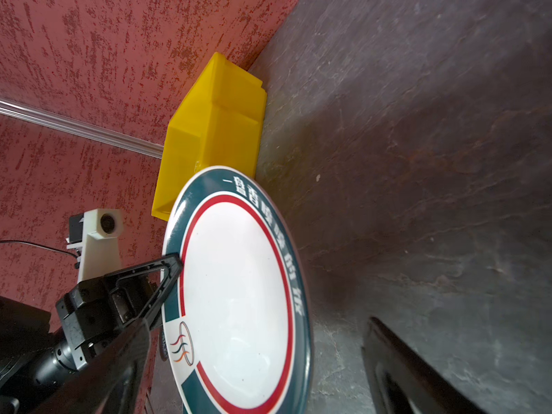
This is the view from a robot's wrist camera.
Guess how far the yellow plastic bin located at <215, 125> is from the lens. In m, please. 0.309 meters
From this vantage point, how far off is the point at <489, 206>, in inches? 5.8 inches
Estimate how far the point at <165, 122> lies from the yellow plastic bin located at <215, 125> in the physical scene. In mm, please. 485 millimeters
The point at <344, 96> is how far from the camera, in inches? 9.8 inches
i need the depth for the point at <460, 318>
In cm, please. 15.0 centimeters
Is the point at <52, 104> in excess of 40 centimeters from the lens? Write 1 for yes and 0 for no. 1
